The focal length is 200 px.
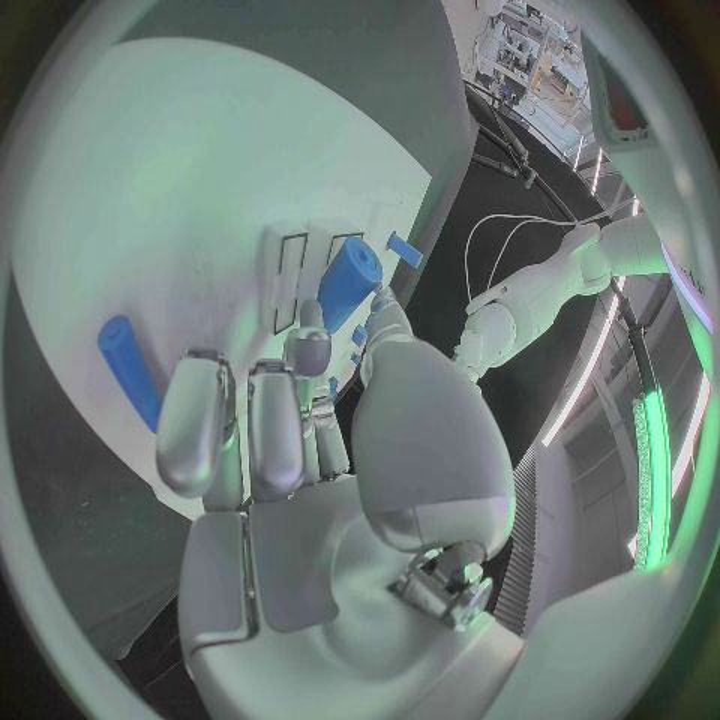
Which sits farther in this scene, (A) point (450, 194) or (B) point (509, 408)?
(B) point (509, 408)

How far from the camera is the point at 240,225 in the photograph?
3.11 inches

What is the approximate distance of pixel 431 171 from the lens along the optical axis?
24.2 centimetres

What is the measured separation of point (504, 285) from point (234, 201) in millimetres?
404

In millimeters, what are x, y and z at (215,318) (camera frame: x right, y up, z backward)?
(-73, 17, -92)

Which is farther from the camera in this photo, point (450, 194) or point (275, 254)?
point (450, 194)

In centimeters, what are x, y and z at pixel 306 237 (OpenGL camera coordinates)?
(-2.7, 5.6, -10.6)

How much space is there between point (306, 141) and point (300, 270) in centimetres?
6.1

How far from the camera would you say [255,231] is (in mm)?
88

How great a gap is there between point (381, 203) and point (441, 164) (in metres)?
0.204

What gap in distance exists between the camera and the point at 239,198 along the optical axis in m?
0.071

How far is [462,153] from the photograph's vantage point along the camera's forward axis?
1.097 ft

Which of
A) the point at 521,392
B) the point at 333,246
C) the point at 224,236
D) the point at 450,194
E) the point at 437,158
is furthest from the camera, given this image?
the point at 521,392

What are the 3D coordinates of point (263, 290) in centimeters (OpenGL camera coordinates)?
(-5.4, 3.3, -11.2)

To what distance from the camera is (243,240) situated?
0.278 ft

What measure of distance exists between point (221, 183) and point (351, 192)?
0.100 meters

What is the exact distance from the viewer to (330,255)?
13.1 centimetres

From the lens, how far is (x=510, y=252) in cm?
51.6

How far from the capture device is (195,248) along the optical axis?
6.5cm

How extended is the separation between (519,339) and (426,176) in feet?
0.874

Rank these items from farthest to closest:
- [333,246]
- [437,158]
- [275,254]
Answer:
[437,158], [333,246], [275,254]

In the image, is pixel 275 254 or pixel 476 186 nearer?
pixel 275 254

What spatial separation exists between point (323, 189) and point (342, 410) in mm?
1010
